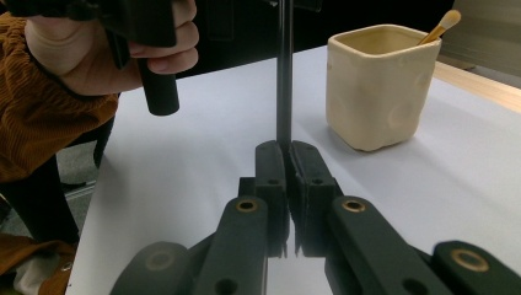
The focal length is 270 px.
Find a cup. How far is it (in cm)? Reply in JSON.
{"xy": [380, 66], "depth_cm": 22.9}
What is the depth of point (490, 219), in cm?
21.1
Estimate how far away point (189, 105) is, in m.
0.441
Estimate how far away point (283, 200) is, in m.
0.080
